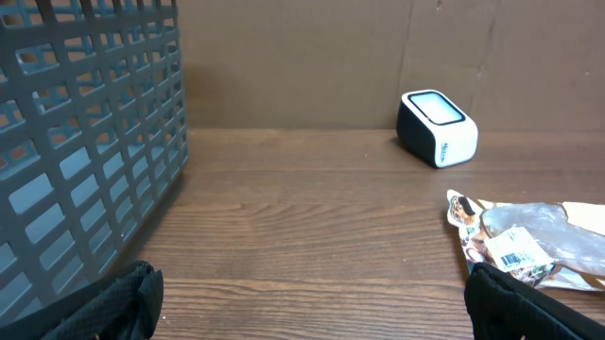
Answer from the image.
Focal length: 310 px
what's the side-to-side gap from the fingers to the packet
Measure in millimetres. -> Around 227 mm right.
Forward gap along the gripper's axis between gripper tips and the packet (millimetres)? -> 163 mm.
